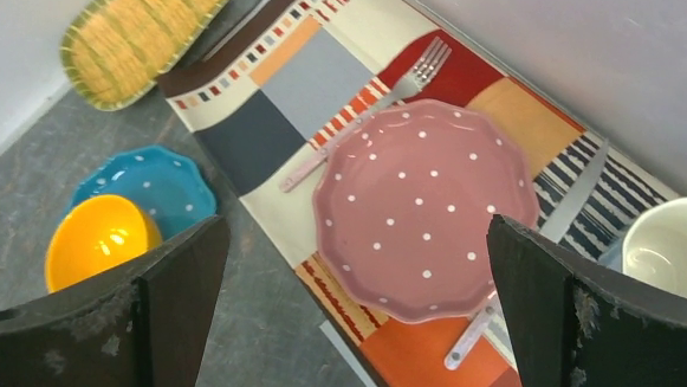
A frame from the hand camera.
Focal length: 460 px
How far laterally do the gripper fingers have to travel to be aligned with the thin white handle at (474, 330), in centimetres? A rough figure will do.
right by 9

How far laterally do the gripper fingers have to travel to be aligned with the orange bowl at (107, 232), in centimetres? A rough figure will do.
left by 25

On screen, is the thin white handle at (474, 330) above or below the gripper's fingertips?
below

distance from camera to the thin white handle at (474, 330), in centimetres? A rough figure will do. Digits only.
38

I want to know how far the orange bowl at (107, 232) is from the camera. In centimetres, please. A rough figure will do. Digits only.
45

